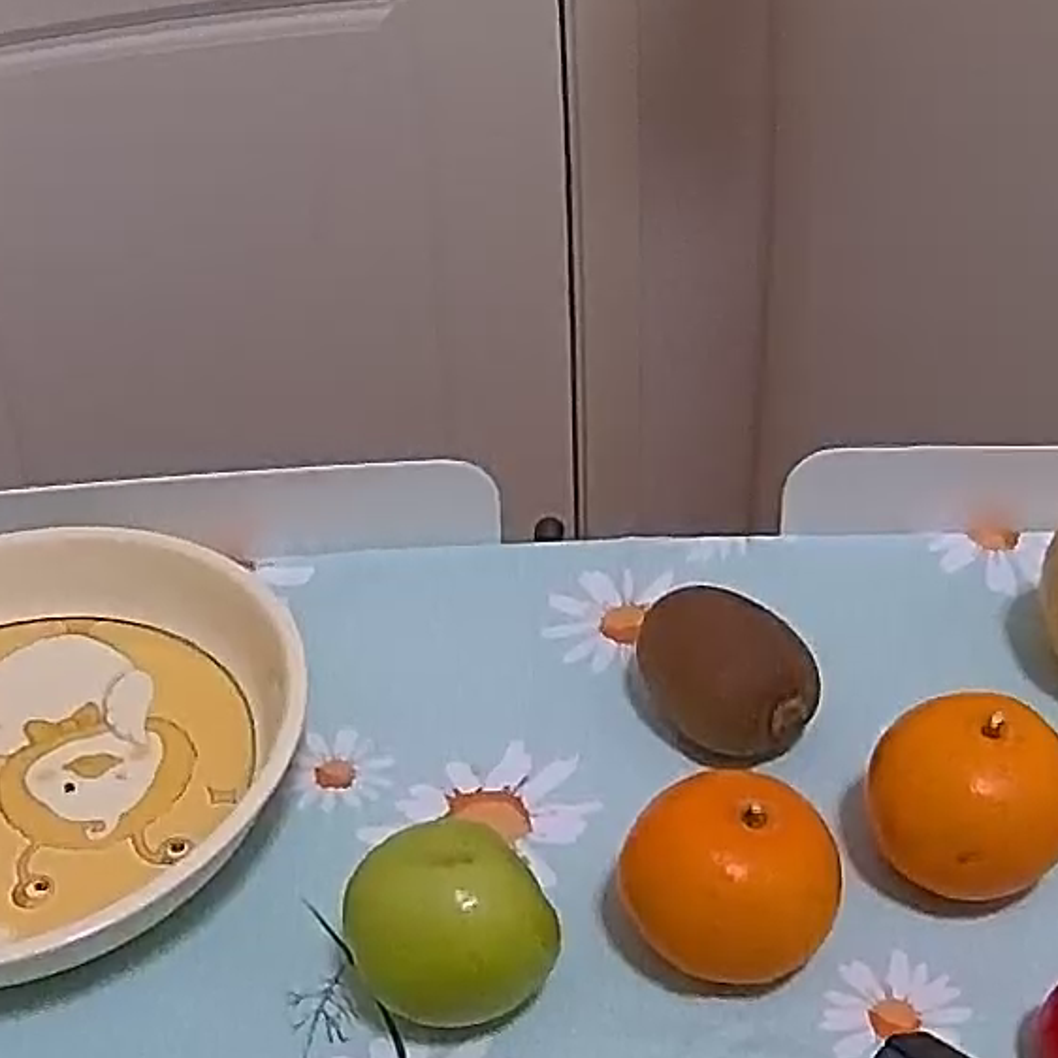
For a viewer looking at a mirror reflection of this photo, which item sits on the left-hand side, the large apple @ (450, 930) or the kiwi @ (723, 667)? the kiwi
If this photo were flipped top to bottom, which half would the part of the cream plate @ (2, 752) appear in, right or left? left
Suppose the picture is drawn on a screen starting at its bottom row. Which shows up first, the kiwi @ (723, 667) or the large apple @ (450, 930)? the large apple
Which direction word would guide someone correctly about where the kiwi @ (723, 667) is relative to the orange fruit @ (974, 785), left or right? left
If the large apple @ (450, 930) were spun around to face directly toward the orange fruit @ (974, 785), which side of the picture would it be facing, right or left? right
